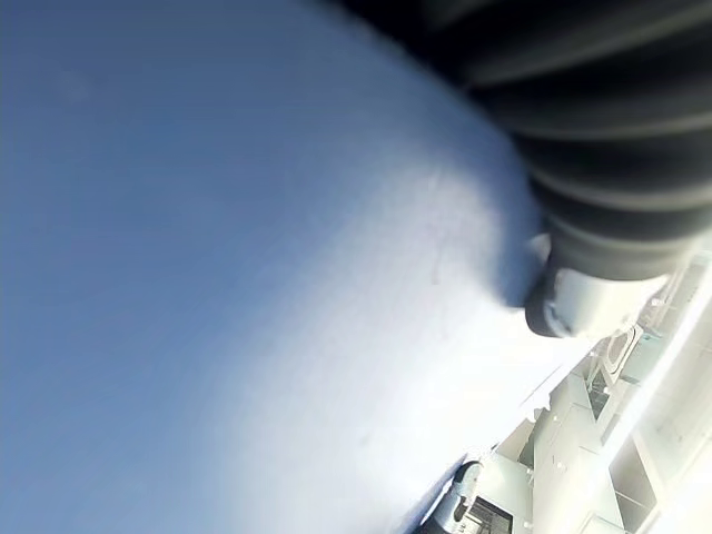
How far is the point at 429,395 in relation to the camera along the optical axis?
0.091 meters

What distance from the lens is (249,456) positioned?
0.062 m

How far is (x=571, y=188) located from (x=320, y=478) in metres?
0.079

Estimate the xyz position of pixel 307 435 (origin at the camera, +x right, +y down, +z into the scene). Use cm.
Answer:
(-1.1, 2.9, 6.9)

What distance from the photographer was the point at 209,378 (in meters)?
0.048

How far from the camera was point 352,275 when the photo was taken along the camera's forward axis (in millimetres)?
54

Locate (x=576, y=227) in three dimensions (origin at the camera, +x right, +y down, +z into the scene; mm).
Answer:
(41, -11, 67)

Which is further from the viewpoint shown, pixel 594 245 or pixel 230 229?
pixel 594 245

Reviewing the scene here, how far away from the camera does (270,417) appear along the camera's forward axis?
2.36 inches

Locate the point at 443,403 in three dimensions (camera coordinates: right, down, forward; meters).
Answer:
(0.023, 0.032, 0.098)

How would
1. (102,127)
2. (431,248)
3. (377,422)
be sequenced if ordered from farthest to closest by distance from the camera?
(377,422) → (431,248) → (102,127)

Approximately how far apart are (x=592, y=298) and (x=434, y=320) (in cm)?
3.8

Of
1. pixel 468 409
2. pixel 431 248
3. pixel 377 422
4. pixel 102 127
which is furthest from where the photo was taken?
pixel 468 409

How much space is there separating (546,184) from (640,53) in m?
0.024

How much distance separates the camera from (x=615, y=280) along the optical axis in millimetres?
75

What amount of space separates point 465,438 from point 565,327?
60mm

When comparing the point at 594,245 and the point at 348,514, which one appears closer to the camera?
the point at 594,245

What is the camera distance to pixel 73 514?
0.046 metres

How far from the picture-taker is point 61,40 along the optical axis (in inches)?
1.01

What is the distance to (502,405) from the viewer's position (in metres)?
0.132

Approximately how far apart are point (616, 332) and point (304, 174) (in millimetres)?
87

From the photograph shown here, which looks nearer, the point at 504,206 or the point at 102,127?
the point at 102,127

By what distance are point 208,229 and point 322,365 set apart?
0.032 m
